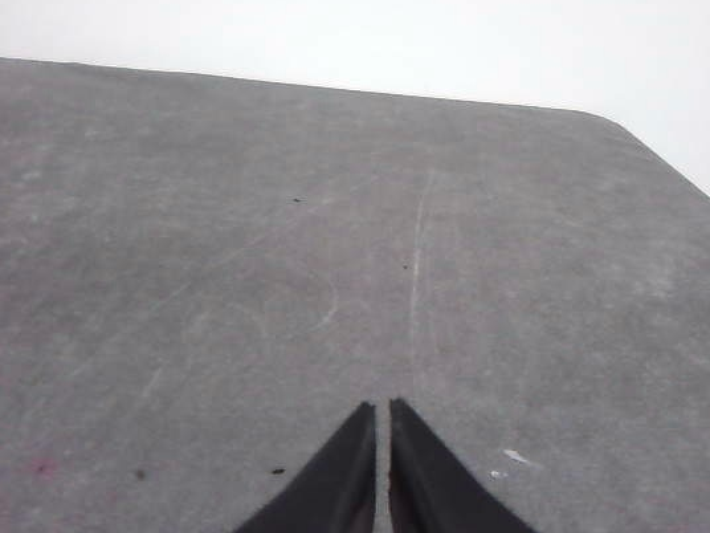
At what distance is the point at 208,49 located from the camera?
67.0 cm

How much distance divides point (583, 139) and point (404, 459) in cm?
61.9

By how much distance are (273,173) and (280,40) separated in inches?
9.85

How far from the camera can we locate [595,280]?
39.7cm

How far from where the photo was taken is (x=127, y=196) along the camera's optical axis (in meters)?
0.428

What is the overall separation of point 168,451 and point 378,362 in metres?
0.109

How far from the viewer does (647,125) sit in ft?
2.344

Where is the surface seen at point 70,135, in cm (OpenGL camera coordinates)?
(-23.1, 10.6, -50.5)

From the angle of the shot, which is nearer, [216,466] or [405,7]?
[216,466]

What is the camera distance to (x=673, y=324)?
363mm

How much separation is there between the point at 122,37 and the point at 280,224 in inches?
14.97

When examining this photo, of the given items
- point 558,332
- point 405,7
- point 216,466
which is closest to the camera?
point 216,466

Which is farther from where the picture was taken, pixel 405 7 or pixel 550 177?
pixel 405 7

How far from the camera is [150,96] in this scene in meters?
0.604

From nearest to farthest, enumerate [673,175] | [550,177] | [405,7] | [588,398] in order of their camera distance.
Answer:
1. [588,398]
2. [550,177]
3. [673,175]
4. [405,7]

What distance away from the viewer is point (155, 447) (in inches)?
9.84

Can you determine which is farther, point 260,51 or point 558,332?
point 260,51

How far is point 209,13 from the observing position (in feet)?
2.133

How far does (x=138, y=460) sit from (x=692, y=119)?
72.1cm

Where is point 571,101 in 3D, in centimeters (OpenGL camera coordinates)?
(25.6, 19.5, -70.4)

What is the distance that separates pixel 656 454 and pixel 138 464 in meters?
0.227

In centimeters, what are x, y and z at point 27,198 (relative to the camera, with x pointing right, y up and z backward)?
(-21.7, 4.5, -41.1)

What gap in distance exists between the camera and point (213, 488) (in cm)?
23.5
